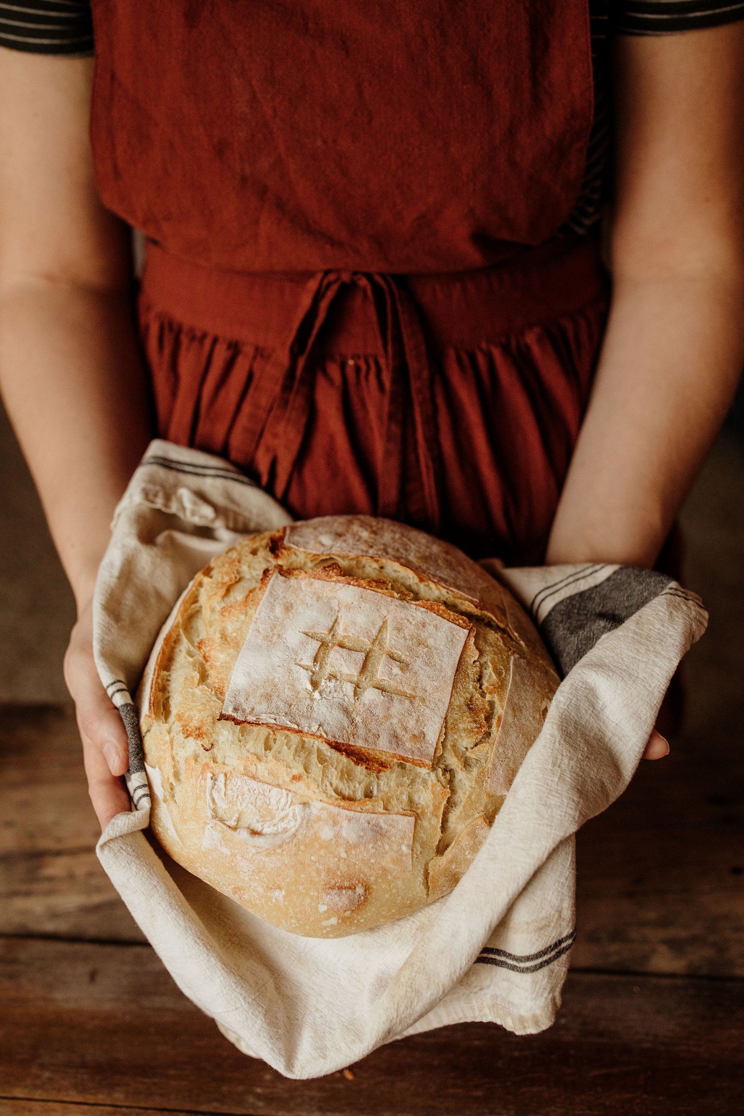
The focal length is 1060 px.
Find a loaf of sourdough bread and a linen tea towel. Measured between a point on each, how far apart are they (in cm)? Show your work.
Loaf of sourdough bread: at (337, 720), depth ≈ 56.7 cm
Linen tea towel: at (513, 860), depth ≈ 53.9 cm
Offset in the image plane ≈ 11.3 cm
Depth offset = 56.7 - 53.9 = 2.8 cm
Total distance = √(offset in the image plane² + depth offset²) = √(11.3² + 2.8²) = 11.6 cm
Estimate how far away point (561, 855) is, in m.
0.555
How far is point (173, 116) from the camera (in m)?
0.615
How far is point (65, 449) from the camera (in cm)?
71.9
